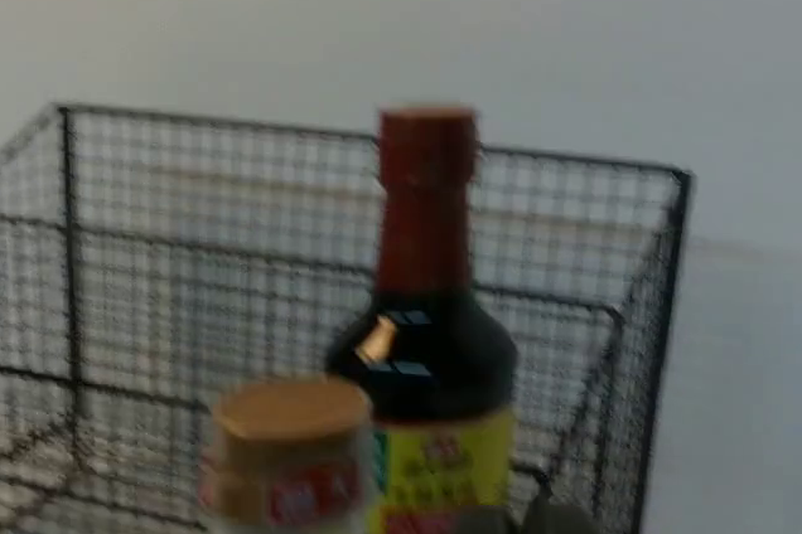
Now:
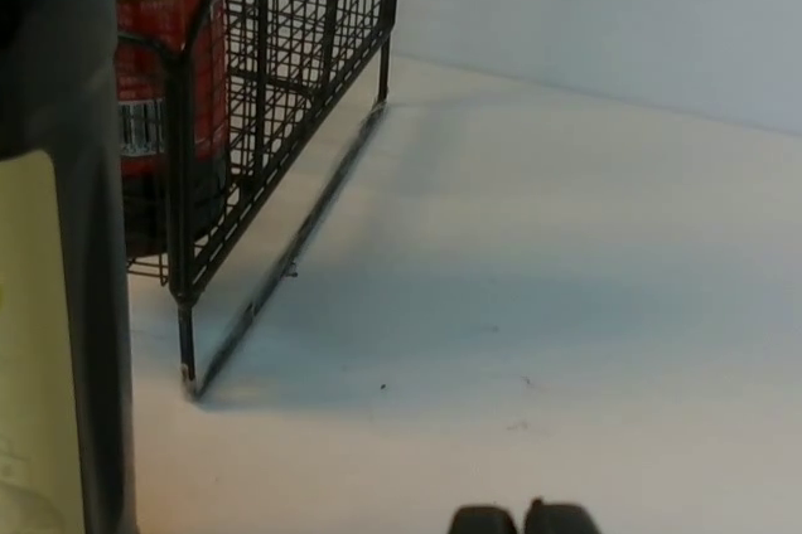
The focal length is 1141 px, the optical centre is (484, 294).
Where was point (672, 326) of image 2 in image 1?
out of view
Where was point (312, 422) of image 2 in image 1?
out of view
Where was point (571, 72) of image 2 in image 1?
out of view
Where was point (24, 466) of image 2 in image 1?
out of view
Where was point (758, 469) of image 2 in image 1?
out of view
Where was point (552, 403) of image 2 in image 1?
out of view
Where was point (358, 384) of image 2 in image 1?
out of view
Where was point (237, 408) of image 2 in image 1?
out of view
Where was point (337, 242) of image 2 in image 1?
out of view
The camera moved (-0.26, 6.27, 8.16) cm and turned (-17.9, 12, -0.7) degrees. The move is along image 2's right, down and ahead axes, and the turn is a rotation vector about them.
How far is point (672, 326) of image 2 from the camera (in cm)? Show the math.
In image 1: out of view, so can't triangulate
Estimated depth ≈ 43.2 cm
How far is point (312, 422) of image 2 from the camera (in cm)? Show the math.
In image 1: out of view, so can't triangulate
Estimated depth ≈ 36.2 cm
